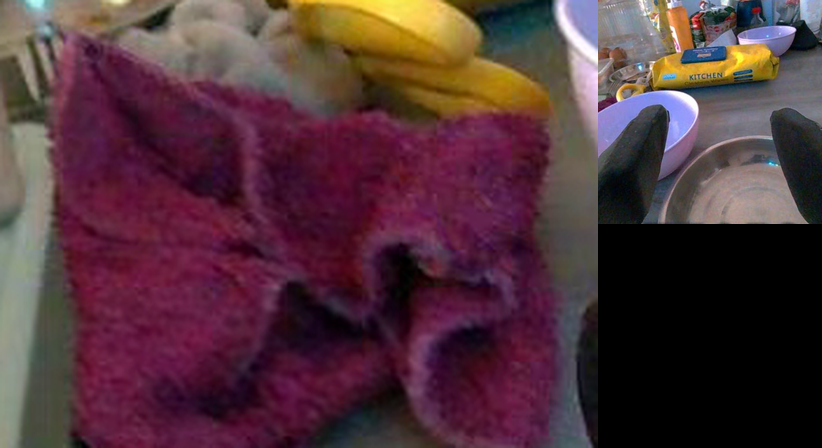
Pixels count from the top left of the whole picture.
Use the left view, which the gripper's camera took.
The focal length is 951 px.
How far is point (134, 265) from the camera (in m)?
0.191
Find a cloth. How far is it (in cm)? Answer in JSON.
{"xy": [283, 253], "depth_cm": 19.2}
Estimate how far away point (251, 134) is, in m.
0.209
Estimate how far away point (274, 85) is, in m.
0.275
